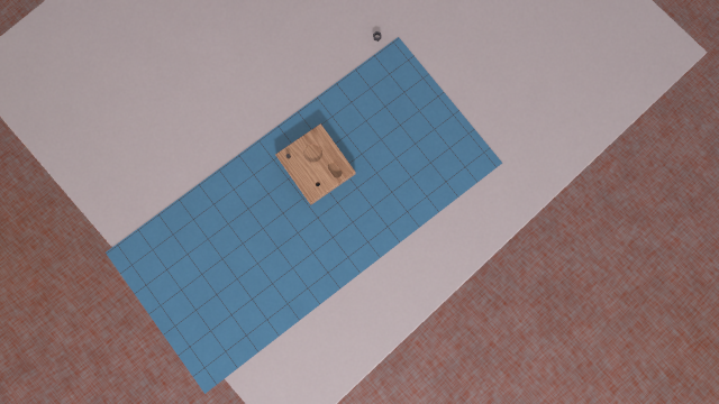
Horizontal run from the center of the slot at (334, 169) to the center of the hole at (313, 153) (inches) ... 1.7
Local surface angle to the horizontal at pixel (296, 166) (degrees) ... 0
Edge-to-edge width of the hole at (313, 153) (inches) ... 1.1
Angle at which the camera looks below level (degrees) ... 81
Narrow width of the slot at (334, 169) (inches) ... 0.6
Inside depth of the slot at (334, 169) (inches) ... 0.3
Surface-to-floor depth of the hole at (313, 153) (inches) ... 0.2
